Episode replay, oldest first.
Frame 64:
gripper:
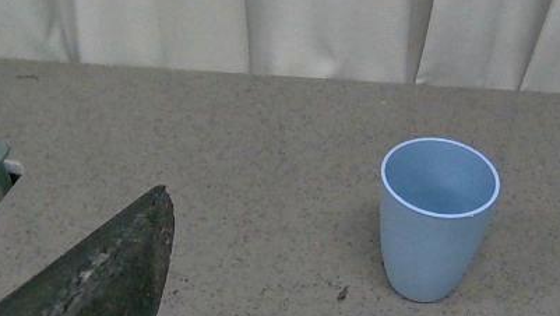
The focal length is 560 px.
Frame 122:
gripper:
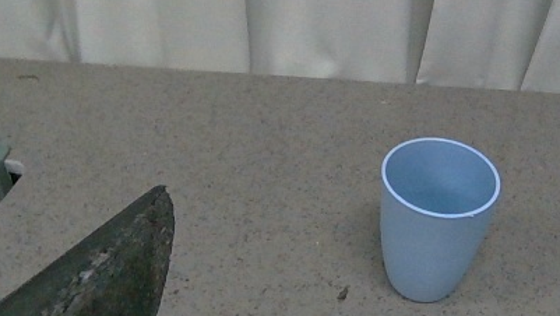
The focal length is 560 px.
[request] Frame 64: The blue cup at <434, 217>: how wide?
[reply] About 0.072m
